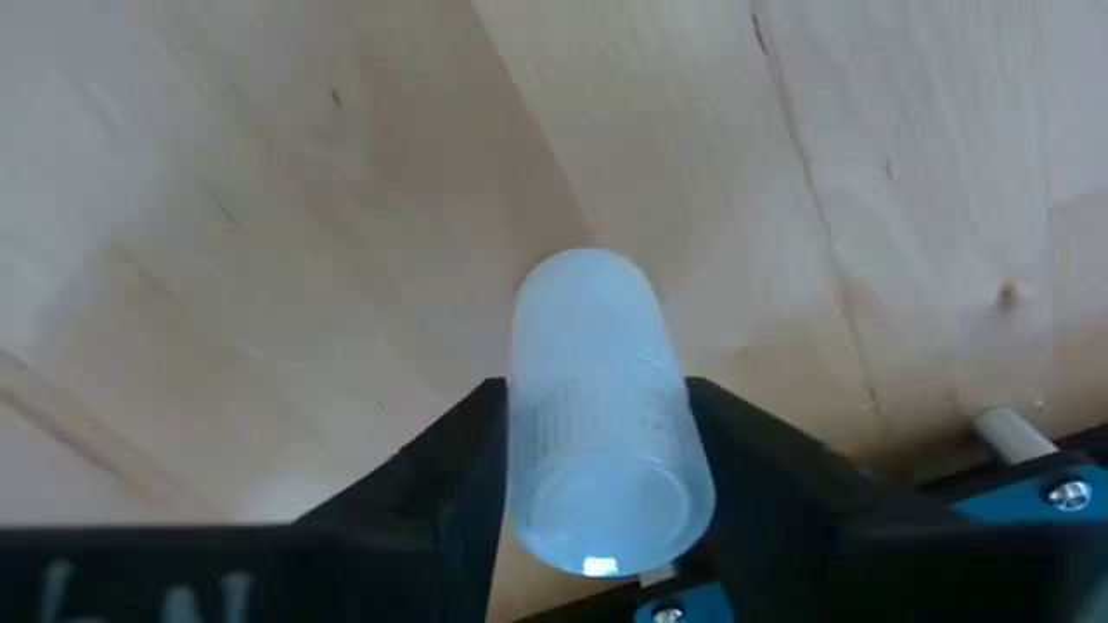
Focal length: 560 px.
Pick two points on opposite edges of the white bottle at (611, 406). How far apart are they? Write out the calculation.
Actual span ≈ 6.6 cm
Edge pixels: (611, 253), (611, 575)
Span in the image = 575 − 253 = 322 px
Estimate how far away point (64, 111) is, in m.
0.114
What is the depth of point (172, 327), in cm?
13.9
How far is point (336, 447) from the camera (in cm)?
15.9
